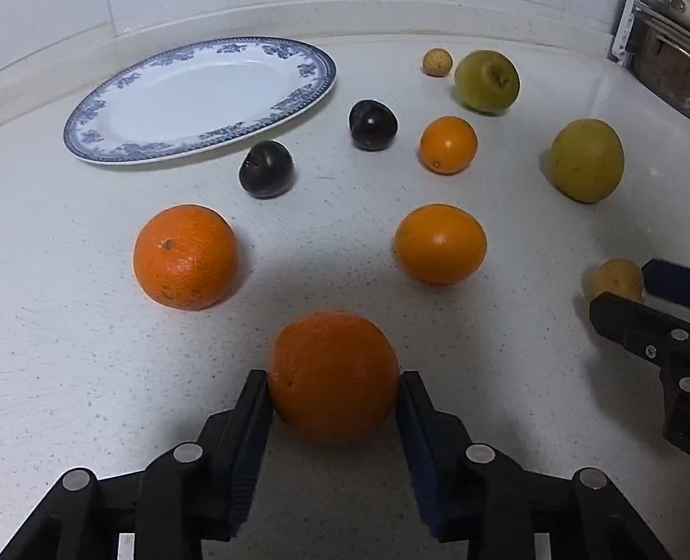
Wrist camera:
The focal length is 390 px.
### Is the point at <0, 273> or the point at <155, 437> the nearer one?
the point at <155, 437>

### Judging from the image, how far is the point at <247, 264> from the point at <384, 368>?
about 8.4 cm

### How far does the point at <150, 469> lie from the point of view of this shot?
about 6.7 cm

